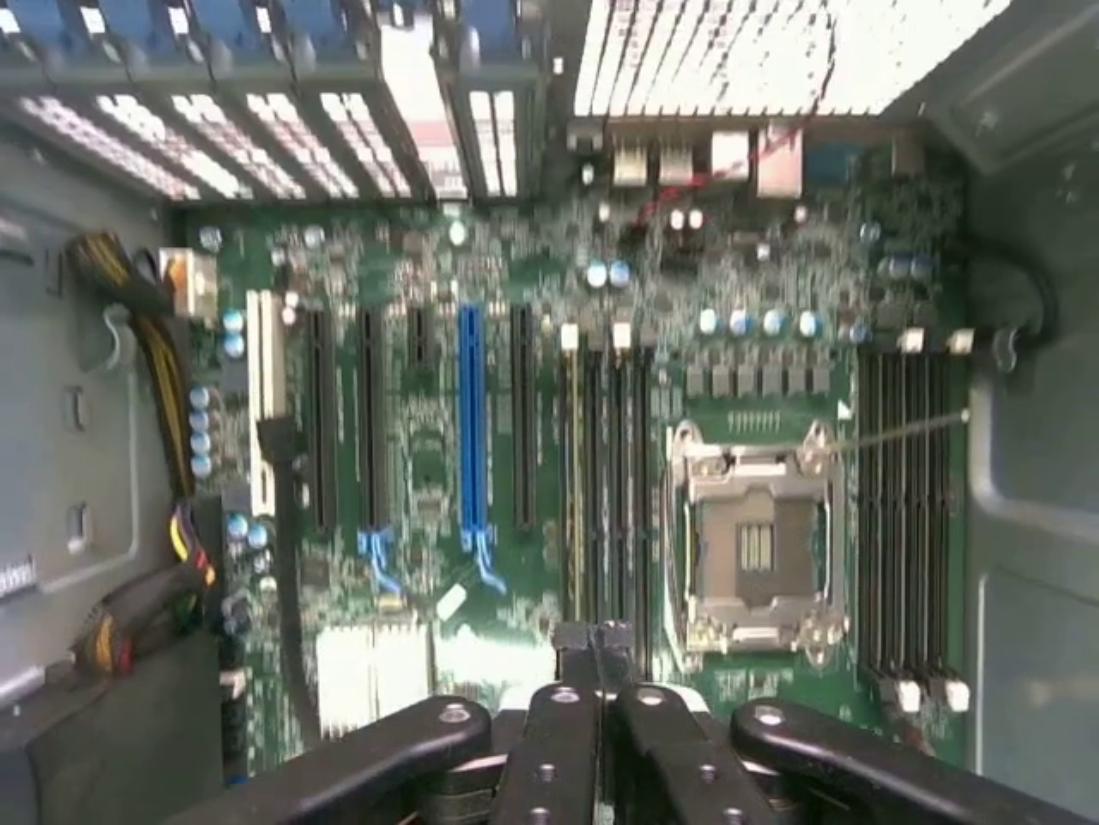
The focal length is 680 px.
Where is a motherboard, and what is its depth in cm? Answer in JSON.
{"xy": [605, 404], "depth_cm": 27.7}
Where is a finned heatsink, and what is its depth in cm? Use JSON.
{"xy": [661, 59], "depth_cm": 20.4}
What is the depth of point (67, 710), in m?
0.18
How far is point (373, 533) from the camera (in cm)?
26.8
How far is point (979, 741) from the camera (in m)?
0.28
